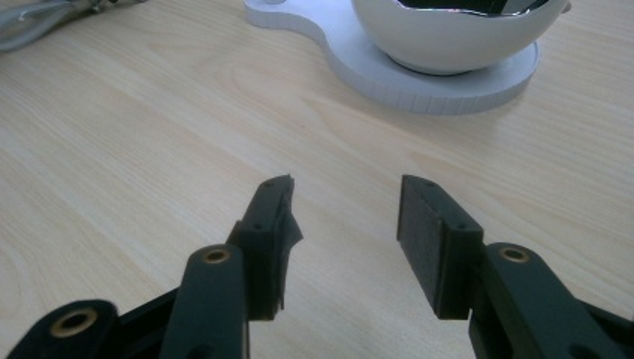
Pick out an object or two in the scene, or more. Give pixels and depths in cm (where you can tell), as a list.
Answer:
- cable (45,23)
- white stand (417,83): 22.2 cm

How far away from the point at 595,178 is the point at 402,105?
0.121m

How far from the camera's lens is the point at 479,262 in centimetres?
7.3

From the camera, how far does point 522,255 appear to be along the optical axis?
0.227 feet

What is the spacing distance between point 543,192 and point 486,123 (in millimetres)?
58

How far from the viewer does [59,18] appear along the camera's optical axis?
297 millimetres

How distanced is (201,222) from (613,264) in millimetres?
208

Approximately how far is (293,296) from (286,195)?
0.075 m

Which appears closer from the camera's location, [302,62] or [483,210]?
[483,210]

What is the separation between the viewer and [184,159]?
202mm

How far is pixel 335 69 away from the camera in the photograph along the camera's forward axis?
0.818 feet

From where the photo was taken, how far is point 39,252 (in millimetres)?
166

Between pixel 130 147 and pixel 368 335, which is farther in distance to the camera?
pixel 130 147

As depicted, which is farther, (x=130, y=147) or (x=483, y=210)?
(x=130, y=147)

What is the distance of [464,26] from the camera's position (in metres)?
0.173

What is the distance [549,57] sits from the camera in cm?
26.4

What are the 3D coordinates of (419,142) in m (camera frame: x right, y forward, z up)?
(0.066, 0.208, 0.023)

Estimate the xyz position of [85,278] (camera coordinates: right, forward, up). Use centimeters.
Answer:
(-11.2, 15.7, -4.9)
